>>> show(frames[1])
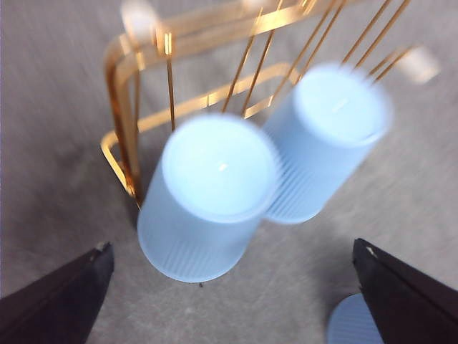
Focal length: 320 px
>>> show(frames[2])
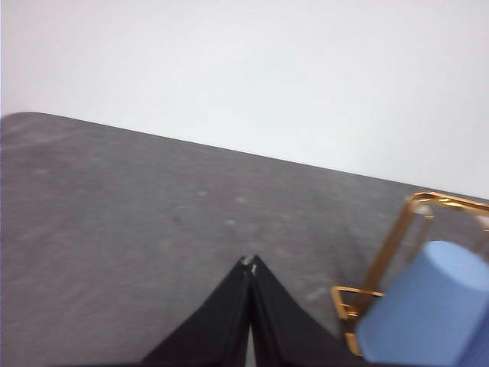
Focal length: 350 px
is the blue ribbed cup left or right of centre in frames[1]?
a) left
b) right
b) right
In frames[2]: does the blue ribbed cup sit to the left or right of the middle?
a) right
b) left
a) right
